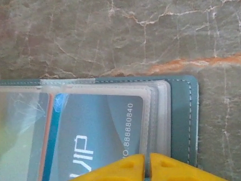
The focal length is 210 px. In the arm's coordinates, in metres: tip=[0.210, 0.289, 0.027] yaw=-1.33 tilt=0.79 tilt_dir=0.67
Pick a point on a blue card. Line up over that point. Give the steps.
Blue card: at (93, 137)
Going straight down, the gripper lands at: (158, 161)
Offset right in the image ≈ -0.030 m
Offset up in the image ≈ 0.012 m
Image right, in the arm's axes = (cos(yaw), sin(yaw)) = (cos(-1.33), sin(-1.33)) = (0.238, -0.971)
Image up, in the arm's axes = (-sin(yaw), cos(yaw)) = (0.971, 0.238)
Move = offset right × image right + offset up × image up = -0.030 × (0.238, -0.971) + 0.012 × (0.971, 0.238) = (0.005, 0.032) m
Goal = tip + move = (0.210, 0.289) + (0.005, 0.032) = (0.215, 0.321) m
Length of the move = √(0.005² + 0.032²) = 0.032 m
Lined up already (within 0.02 m)? 0.032 ≥ 0.02, so no
